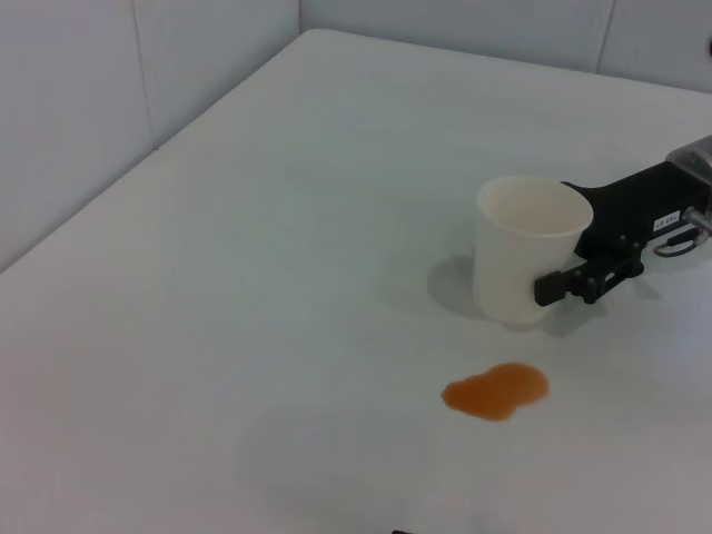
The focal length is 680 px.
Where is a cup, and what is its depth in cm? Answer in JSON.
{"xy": [527, 249], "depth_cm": 42.3}
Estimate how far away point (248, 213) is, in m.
0.561
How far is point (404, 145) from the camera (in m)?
0.673
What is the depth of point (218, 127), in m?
0.680
